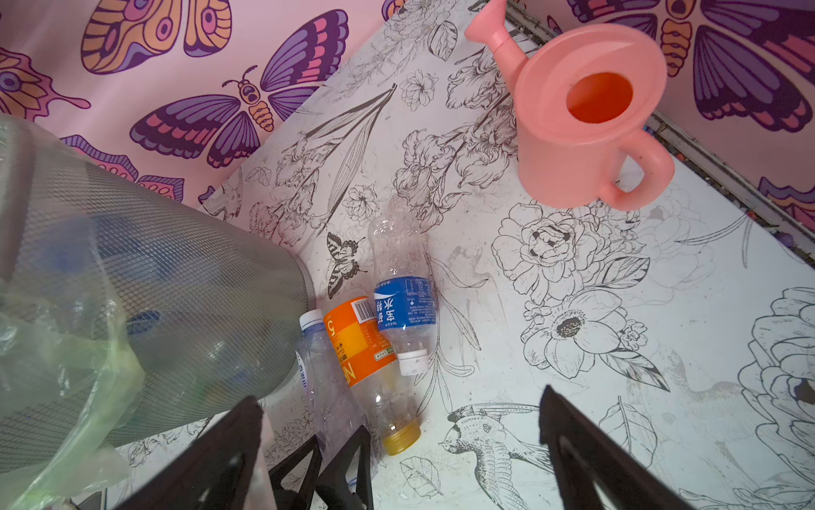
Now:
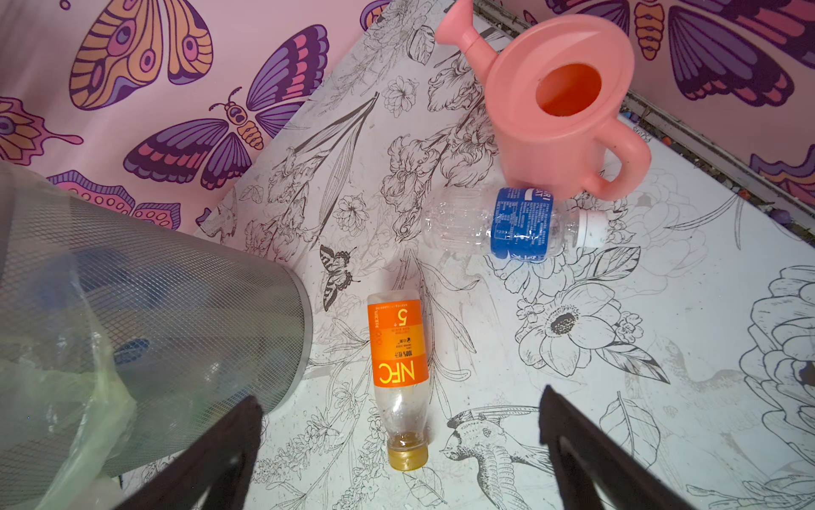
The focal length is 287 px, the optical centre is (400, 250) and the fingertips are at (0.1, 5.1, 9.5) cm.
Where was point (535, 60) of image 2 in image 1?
[568, 65]
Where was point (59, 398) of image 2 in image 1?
[72, 363]
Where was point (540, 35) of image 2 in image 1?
[575, 41]
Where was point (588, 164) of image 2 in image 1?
[606, 173]
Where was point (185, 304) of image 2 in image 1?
[196, 280]
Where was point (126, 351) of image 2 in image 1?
[138, 322]
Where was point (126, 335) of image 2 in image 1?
[139, 306]
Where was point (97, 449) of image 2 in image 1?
[105, 418]
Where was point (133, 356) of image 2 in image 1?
[144, 327]
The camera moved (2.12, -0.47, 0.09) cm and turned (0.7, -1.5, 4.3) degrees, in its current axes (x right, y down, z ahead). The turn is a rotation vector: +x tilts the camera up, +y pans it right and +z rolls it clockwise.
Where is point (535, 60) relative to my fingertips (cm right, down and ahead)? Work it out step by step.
Same point in image 1: (568, 65)
Lens distortion: small
Without the rotation = (568, 65) rotated by (-0.7, 1.5, -4.3) degrees = (562, 55)
Parallax in x = 562 - 535 = 27 px
Pixels from centre = 562 - 400 = 162 px
Depth = (focal length * move right - pixels from centre * move ahead) / parallax = (287 * 2.12 - 162 * 0.09) / 27 = (608.44 - 14.58) / 27 = 593.86 / 27 = 22.0 cm
Right of the camera: about 10.4 cm
Down from the camera: about -13.5 cm
From the fingertips = (right, down, depth) - fingertips = (10.4, -13.5, 22.0) - (0.1, 5.1, 9.5) = (10.3, -18.6, 12.5) cm
Between the fingers? no
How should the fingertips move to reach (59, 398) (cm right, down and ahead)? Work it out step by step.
Same point in image 1: (72, 363)
Lens distortion: small
Without the rotation = (72, 363) rotated by (-0.7, 1.5, -4.3) degrees = (96, 387)
Parallax in x = 96 - 59 = 37 px
Pixels from centre = 96 - 400 = -304 px
Depth = (focal length * move right - pixels from centre * move ahead) / parallax = (287 * 2.12 - (-304) * 0.09) / 37 = (608.44 - (-27.36)) / 37 = 635.8 / 37 = 17.2 cm
Right of the camera: about -20.5 cm
Down from the camera: about 8.3 cm
From the fingertips = (right, down, depth) - fingertips = (-20.5, 8.3, 17.2) - (0.1, 5.1, 9.5) = (-20.6, 3.2, 7.7) cm
Between the fingers? no
